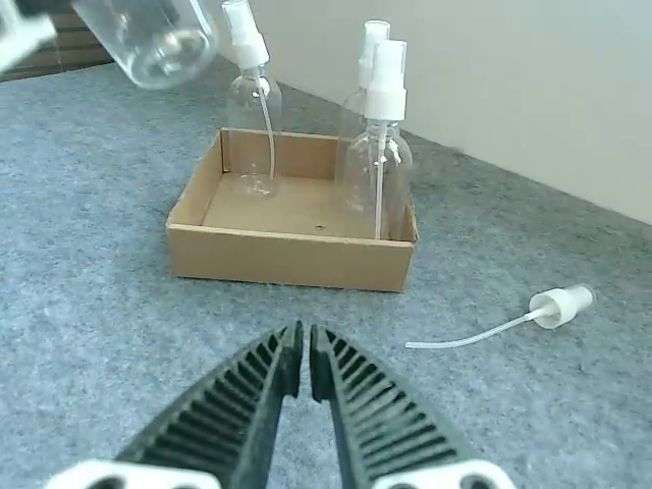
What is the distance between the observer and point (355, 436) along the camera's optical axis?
8.6 cm

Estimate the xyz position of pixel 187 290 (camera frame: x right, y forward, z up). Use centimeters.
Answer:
(-9.5, 29.3, -2.9)

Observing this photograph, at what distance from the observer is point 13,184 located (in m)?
0.373

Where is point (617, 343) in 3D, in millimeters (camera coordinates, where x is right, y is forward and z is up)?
(175, 287, -61)

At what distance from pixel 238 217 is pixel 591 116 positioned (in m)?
0.314

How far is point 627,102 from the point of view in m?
0.379

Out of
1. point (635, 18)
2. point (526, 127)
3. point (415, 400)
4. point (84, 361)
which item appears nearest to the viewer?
point (415, 400)

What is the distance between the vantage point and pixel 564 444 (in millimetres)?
229

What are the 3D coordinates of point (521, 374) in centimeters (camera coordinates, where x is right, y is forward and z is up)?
(10.4, 26.1, -7.3)

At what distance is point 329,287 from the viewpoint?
30.5 centimetres

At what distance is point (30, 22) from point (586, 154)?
1.400 ft

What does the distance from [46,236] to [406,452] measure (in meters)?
0.327

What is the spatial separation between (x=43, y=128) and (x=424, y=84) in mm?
389

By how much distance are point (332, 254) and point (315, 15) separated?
38.1 centimetres

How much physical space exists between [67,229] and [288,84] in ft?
1.231

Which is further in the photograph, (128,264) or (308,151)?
(308,151)

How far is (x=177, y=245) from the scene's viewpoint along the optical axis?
11.07 inches

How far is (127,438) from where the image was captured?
213 mm

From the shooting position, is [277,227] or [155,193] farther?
[155,193]

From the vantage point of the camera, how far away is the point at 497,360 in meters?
0.268

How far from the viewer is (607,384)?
0.261m

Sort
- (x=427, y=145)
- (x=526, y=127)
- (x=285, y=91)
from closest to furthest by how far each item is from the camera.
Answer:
(x=526, y=127) < (x=427, y=145) < (x=285, y=91)
